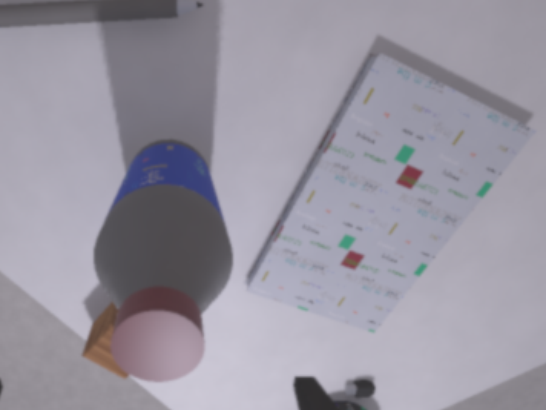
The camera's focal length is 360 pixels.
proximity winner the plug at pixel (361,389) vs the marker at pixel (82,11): the marker
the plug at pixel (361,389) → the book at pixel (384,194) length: 211 mm
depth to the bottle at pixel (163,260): 122 mm
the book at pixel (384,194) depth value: 299 mm
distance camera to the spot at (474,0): 277 mm
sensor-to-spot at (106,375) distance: 1419 mm
